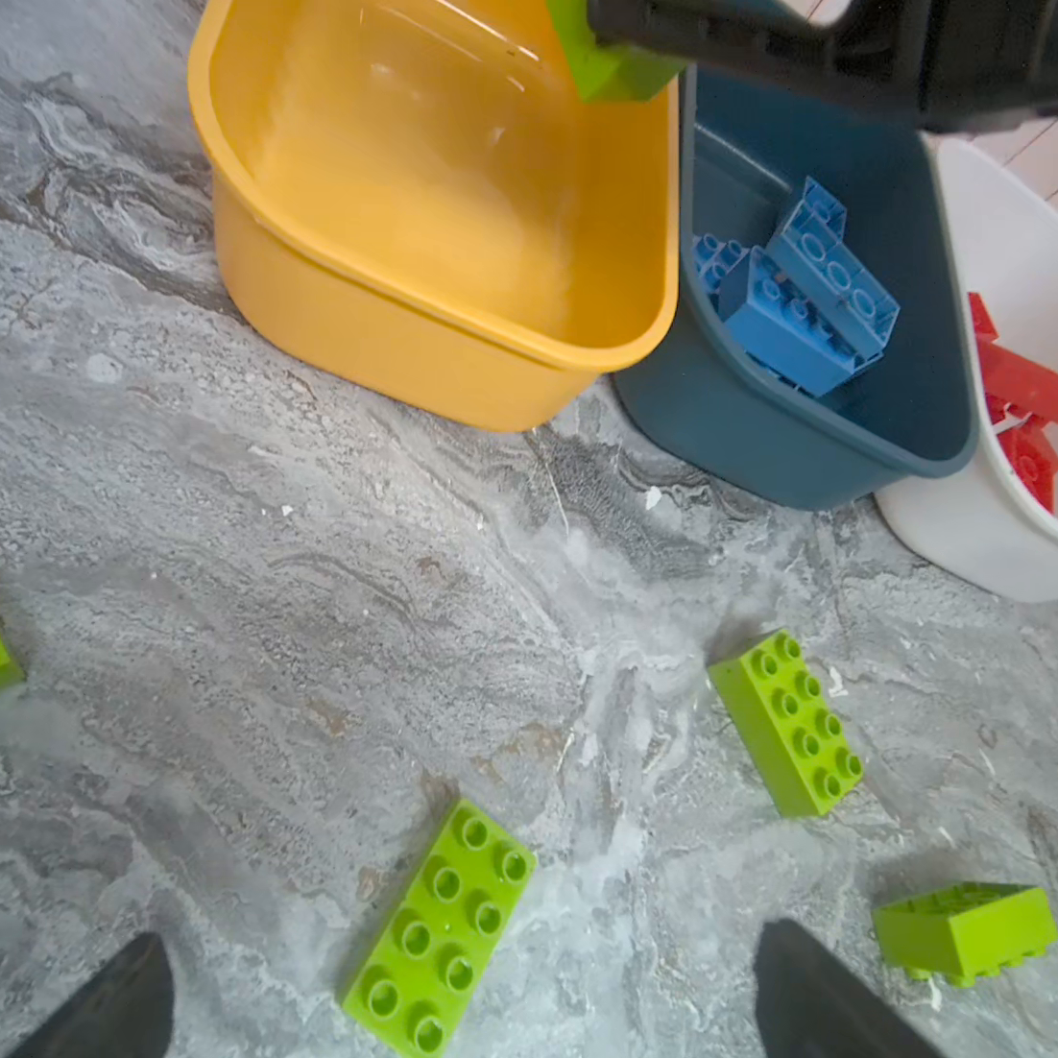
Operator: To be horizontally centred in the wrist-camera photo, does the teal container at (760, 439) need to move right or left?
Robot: Left.
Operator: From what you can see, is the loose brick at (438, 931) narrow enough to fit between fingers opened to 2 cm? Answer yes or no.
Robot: No.
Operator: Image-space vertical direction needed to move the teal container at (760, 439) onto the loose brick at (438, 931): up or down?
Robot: Down.
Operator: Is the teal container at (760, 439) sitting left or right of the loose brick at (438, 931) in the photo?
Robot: Right.
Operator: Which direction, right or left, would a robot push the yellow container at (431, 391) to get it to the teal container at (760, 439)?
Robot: Right.
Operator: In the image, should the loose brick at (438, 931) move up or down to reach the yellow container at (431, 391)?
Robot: Up.
